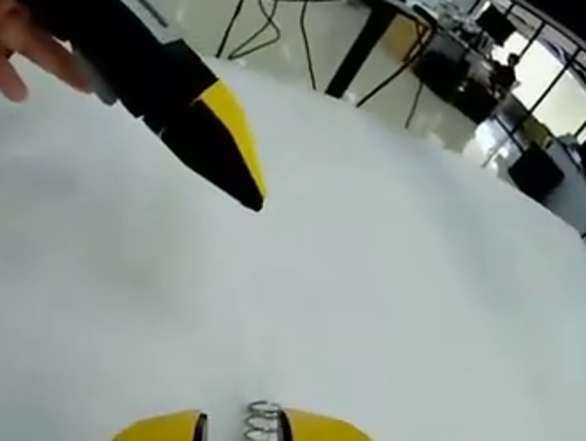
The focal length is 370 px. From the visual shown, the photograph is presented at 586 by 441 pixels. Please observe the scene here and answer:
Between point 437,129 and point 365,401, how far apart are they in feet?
12.151

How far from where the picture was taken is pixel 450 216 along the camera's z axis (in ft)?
1.230

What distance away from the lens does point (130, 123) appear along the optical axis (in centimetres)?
23.4

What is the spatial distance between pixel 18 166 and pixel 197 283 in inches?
4.94

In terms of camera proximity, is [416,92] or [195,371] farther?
[416,92]

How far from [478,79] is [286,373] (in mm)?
5115

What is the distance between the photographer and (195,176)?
0.229 m

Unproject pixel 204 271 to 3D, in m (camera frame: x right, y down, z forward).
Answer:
(-0.045, 0.026, 0.185)

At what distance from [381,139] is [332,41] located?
131.54 inches

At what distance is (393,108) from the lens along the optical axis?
315.8 centimetres

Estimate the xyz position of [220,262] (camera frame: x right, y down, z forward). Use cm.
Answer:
(-3.8, 2.2, 19.3)

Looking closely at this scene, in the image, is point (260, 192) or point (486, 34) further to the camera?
point (486, 34)

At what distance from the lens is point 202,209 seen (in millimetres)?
212

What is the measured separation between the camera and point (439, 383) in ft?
0.697

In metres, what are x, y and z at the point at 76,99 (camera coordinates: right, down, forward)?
(-0.152, -0.092, 0.226)

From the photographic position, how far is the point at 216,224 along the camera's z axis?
21.0 cm

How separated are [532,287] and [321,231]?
12.83 inches

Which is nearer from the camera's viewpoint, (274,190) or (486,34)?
(274,190)

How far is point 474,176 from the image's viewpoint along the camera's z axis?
51.6cm

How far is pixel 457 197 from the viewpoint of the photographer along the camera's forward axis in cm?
42.1

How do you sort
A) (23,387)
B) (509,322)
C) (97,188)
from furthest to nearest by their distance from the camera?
(509,322) > (97,188) > (23,387)

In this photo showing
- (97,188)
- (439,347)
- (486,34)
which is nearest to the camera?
(97,188)

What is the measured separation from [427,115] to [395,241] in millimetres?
3754
